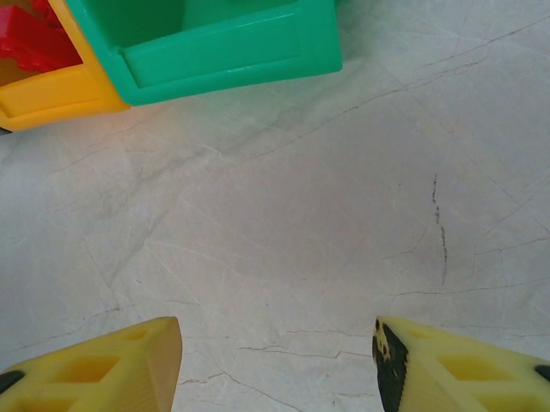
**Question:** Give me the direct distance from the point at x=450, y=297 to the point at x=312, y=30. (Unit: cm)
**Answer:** about 11.9 centimeters

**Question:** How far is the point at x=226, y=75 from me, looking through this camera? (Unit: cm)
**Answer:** about 15.6 centimeters

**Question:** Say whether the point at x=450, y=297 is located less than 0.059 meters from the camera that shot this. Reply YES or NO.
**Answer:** NO

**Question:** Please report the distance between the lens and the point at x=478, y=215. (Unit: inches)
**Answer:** about 5.2 inches

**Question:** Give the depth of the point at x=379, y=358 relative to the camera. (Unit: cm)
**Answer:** about 8.8 centimeters

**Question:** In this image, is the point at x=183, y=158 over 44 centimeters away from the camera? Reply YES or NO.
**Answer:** NO

